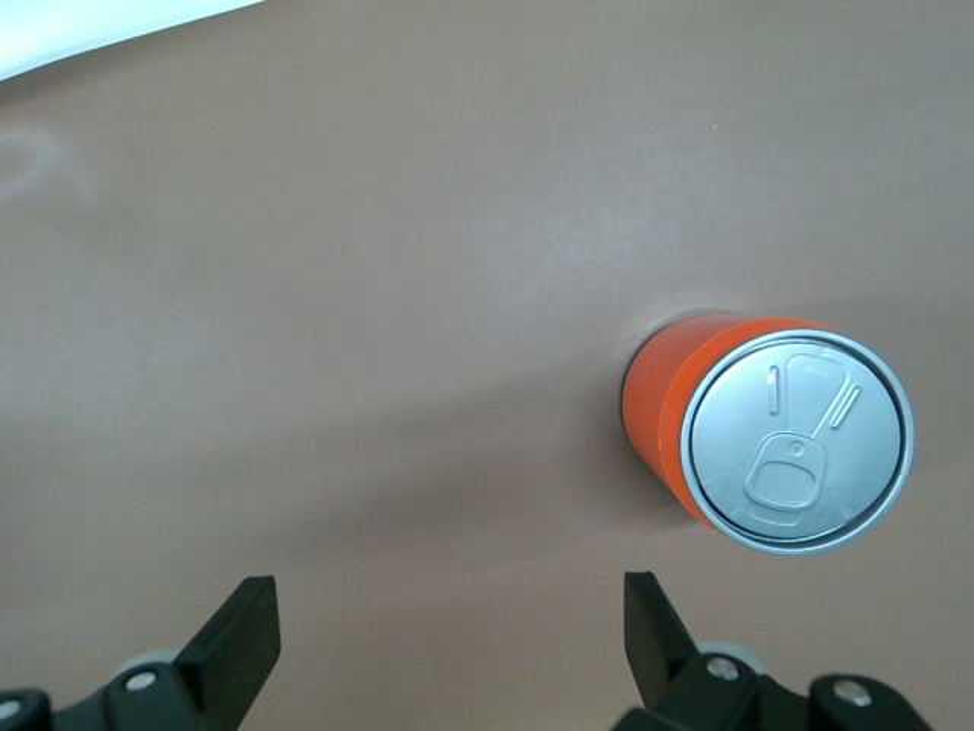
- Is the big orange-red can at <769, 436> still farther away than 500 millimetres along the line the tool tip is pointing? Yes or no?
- no
